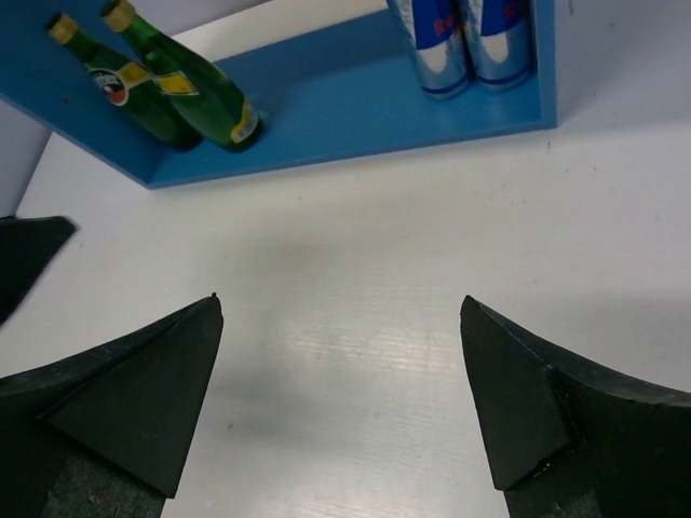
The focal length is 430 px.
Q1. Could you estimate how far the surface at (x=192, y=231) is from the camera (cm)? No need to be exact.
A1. 51 cm

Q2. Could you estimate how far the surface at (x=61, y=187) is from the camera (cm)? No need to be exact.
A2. 69 cm

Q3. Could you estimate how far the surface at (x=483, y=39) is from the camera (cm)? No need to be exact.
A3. 33 cm

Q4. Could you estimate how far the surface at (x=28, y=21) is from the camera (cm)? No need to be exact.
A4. 44 cm

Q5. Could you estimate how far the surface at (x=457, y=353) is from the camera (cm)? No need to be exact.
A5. 33 cm

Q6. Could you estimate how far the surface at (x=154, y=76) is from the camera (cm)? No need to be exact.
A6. 41 cm

